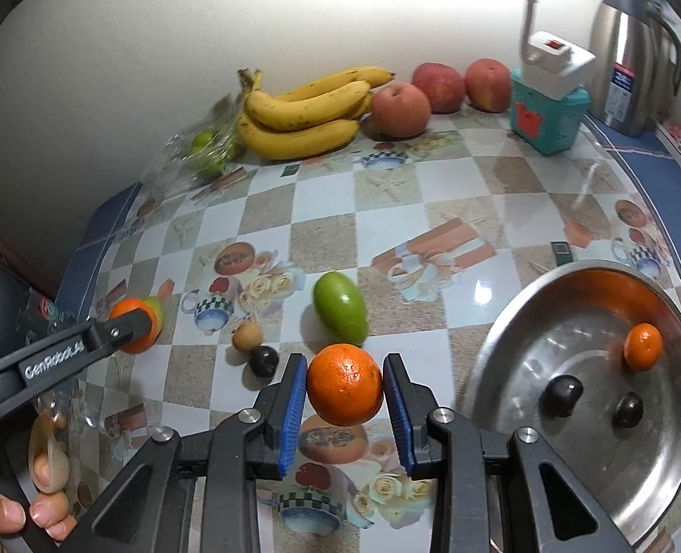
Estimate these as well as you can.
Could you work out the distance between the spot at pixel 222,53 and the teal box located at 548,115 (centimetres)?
46.5 cm
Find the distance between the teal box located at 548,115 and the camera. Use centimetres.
21.2 cm
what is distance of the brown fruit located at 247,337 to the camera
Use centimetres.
21.9 cm
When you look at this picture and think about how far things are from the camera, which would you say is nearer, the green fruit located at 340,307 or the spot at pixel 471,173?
the green fruit located at 340,307
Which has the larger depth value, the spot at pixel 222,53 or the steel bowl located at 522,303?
the spot at pixel 222,53
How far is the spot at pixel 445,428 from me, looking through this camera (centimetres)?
6.7 cm
